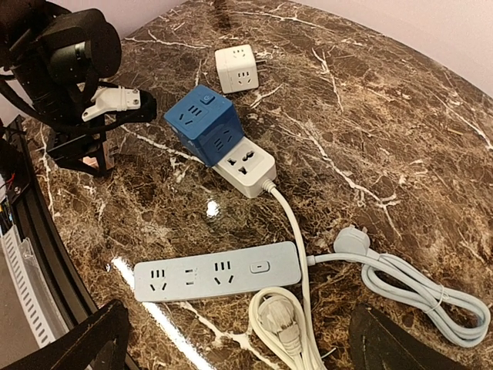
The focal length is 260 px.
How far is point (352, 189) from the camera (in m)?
0.30
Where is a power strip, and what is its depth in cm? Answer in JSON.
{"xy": [252, 269], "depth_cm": 24.4}
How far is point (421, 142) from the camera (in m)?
0.31
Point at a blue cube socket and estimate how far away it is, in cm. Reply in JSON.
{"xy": [204, 121], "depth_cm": 25.9}
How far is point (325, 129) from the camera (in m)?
0.34
